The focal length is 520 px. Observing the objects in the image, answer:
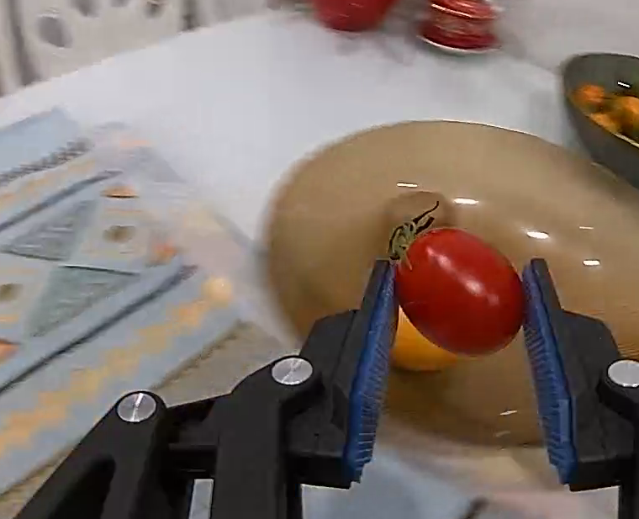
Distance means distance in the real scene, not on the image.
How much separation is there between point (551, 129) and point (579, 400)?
53.3cm

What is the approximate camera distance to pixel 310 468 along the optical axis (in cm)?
7.6

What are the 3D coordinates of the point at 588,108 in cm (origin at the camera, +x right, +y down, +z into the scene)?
(29.2, -16.0, 49.4)

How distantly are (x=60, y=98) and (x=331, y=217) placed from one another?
38.0 centimetres

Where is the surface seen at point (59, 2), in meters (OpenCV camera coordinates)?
(-0.387, -0.318, 0.598)

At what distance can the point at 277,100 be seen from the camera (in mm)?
543

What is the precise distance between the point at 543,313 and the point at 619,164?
1.298 feet

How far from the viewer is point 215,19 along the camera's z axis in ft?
2.509

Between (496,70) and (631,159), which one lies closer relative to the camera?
(631,159)

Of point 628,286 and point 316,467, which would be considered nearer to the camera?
point 316,467

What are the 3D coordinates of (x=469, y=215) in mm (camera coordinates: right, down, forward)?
(116, -33, 392)

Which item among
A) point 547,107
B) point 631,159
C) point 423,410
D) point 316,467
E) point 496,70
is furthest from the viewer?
point 496,70

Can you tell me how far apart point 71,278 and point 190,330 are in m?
0.099

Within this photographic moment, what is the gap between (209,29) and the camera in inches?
26.78

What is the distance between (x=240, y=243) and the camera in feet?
1.236

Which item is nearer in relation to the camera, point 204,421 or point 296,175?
point 204,421

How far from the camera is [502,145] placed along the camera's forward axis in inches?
15.14

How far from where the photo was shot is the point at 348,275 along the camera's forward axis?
0.359 metres

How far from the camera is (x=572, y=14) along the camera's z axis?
0.578m

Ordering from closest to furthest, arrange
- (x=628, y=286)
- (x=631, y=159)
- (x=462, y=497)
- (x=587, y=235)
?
(x=462, y=497) < (x=628, y=286) < (x=587, y=235) < (x=631, y=159)

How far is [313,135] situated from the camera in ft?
1.635

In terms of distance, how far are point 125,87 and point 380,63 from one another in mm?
321
